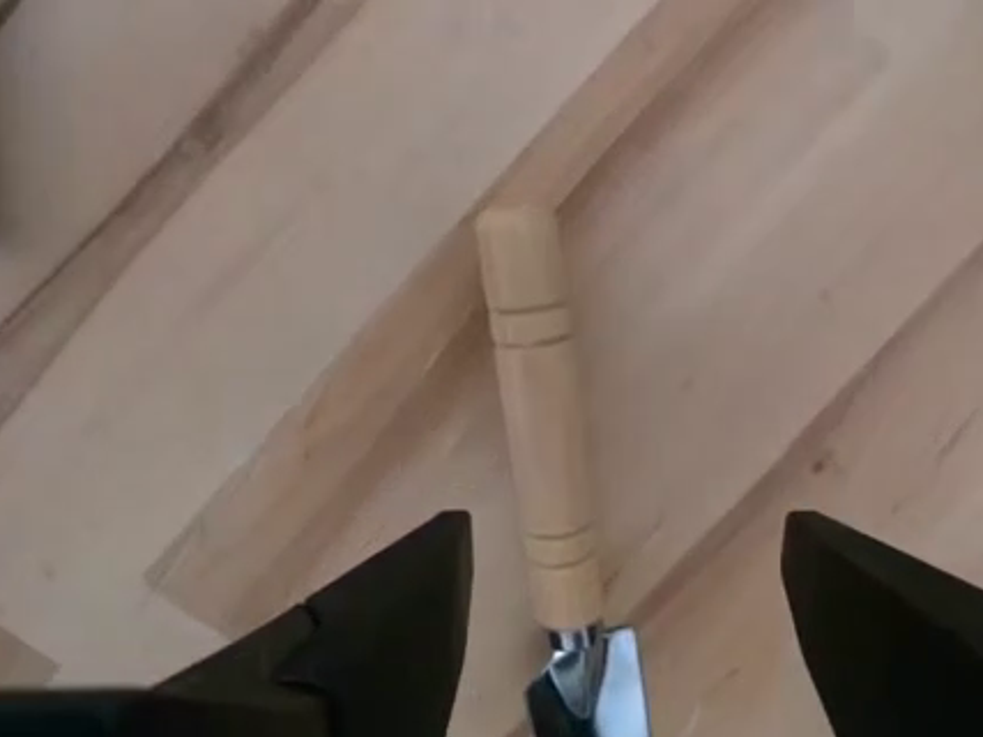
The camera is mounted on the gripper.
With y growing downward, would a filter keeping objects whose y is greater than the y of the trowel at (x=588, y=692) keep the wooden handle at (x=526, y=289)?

No

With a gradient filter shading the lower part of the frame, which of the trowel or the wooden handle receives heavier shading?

The trowel

